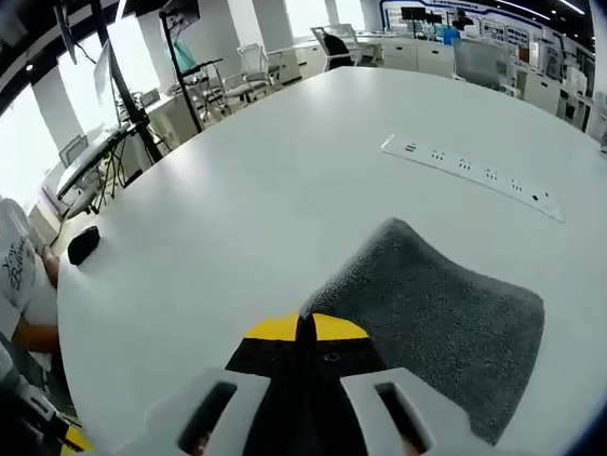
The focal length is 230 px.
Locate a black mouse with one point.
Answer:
(83, 244)

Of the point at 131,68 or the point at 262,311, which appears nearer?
the point at 262,311

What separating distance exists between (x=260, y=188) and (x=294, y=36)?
5.021 meters

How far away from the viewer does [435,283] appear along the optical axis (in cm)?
15.5

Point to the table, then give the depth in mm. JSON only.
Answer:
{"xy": [268, 177], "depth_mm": 303}

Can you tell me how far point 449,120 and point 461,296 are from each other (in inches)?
13.98

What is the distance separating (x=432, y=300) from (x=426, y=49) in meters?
2.542

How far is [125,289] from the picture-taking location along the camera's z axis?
21.8 centimetres

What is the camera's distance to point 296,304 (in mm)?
178

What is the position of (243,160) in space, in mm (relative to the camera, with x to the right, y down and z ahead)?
(-98, -109, 352)

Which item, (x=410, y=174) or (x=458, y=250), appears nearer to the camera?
(x=458, y=250)

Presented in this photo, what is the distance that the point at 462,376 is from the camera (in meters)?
0.103

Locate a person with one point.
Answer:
[9,275]

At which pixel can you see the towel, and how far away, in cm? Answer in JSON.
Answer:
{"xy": [430, 323], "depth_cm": 13.6}

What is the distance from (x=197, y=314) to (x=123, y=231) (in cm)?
24.6

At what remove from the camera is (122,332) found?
0.581 feet

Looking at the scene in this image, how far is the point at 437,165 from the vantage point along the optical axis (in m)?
0.255

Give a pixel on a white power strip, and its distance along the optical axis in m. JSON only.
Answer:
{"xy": [473, 177], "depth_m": 0.227}

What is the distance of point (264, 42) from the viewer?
295.0 cm

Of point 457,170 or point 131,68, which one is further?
point 131,68

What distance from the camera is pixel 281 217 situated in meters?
0.247

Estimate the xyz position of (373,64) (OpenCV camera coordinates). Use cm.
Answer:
(79.4, -181.9, 199.7)
